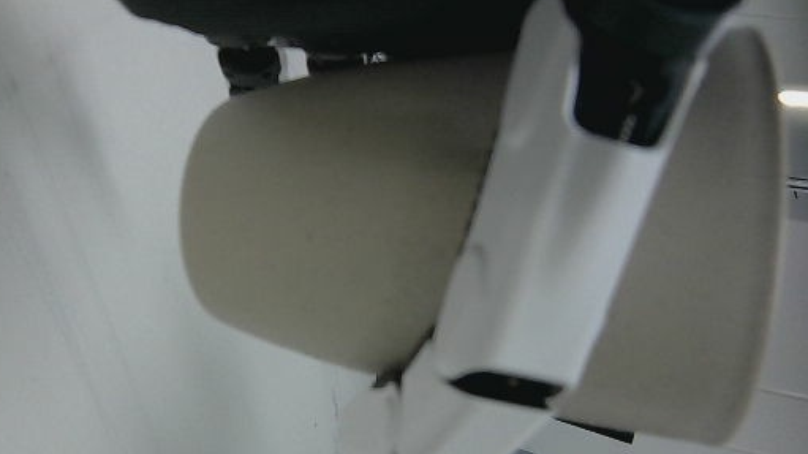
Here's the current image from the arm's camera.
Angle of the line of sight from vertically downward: 75°
